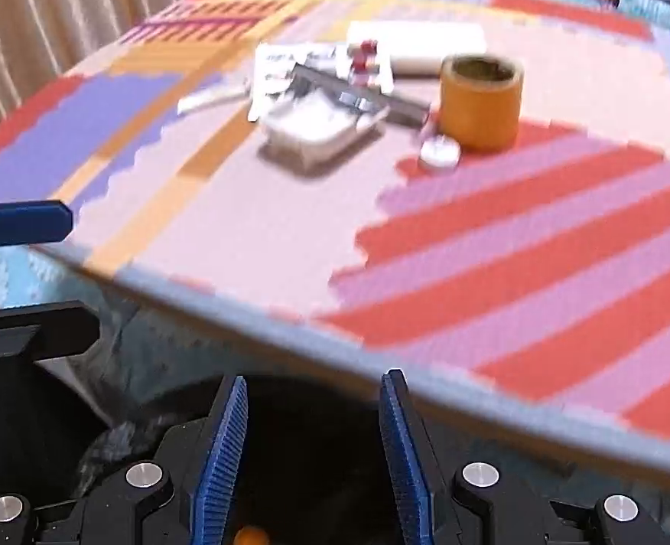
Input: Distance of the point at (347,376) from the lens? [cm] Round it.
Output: 17cm.
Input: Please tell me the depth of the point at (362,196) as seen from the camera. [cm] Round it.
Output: 24cm.
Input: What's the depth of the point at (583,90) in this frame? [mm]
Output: 290mm.
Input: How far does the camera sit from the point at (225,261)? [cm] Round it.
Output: 21cm.
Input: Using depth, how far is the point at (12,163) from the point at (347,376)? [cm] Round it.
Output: 33cm.
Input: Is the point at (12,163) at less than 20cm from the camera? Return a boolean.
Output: False
